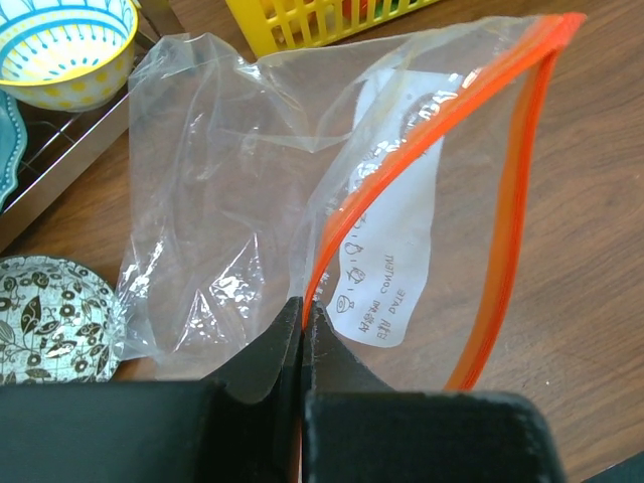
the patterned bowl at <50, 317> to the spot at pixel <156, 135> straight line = 0.17 m
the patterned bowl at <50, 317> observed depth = 0.31 m
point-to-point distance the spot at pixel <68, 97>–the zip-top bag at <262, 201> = 0.15 m
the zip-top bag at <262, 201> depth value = 0.32 m
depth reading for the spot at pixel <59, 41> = 0.31 m
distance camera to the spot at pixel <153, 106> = 0.32 m
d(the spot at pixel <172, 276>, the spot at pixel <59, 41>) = 0.21 m
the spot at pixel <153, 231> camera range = 0.32 m
